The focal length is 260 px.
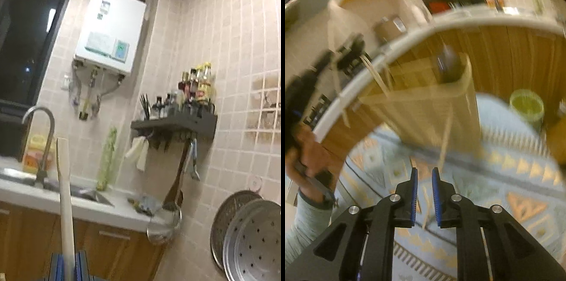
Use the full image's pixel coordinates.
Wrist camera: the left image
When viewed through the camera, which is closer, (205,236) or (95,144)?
(205,236)

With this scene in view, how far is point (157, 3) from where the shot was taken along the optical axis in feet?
5.125

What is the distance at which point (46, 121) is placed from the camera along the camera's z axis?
4.559 feet

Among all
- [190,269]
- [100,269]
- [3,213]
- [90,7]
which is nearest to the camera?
[3,213]

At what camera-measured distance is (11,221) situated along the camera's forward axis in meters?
0.823

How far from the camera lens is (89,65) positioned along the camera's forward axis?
147.5 centimetres

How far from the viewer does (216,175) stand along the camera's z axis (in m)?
0.962

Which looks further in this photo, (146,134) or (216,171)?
(146,134)

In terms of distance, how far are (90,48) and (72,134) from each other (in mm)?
527

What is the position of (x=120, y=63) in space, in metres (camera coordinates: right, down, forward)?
(-0.100, -0.453, 1.464)

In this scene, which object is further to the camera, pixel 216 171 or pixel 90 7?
pixel 90 7

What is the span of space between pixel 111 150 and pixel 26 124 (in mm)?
535

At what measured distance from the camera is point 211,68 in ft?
3.731

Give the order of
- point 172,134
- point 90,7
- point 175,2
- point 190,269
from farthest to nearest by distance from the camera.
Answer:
1. point 175,2
2. point 90,7
3. point 172,134
4. point 190,269

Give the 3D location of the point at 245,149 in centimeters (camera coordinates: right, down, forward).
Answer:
(37.2, 1.5, 85.9)

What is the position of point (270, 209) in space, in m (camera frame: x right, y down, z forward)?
(0.378, 0.165, 0.641)

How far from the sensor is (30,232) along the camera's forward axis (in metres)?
0.852

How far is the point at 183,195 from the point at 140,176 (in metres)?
0.477

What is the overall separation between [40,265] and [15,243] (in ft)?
0.459

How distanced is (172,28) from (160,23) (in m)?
0.081

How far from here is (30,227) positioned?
85.2 cm

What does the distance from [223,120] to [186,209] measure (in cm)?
39.8

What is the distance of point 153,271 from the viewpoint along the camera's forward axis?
1.068m
